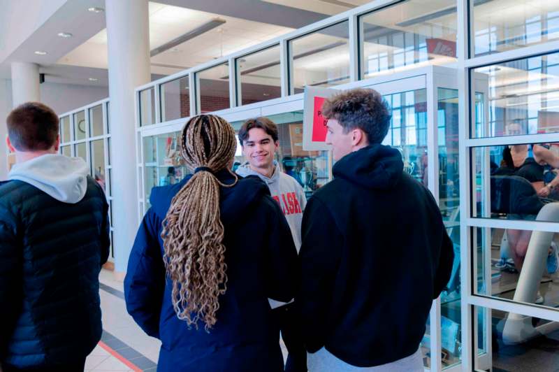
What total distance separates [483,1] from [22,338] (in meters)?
2.68

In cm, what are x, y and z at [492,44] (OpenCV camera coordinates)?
(113, -75, 257)

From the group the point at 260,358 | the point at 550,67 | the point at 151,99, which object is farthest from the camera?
the point at 151,99

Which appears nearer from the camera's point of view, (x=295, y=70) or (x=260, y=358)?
(x=260, y=358)

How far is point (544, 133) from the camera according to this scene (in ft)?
7.73

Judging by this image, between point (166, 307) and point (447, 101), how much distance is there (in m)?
1.97

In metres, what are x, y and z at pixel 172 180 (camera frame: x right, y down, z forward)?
(-1.25, -0.06, 5.66)

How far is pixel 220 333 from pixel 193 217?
0.34 m

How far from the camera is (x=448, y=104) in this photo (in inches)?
107

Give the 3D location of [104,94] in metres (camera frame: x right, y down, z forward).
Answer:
(-4.68, -2.45, 12.95)

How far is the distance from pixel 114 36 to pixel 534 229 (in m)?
5.55

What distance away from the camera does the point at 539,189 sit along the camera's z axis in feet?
8.03

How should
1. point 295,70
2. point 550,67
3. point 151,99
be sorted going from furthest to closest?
1. point 151,99
2. point 295,70
3. point 550,67

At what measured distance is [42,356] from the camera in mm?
1716

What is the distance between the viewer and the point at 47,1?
7.45 m

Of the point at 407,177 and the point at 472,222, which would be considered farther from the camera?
the point at 472,222

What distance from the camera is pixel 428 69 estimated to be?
2.61 m

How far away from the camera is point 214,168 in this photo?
1445mm

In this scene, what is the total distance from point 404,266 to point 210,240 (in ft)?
1.90

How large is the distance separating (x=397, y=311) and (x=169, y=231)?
71cm

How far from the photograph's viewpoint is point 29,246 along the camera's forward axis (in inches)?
66.1

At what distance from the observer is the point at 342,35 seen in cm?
342

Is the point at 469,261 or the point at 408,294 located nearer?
the point at 408,294
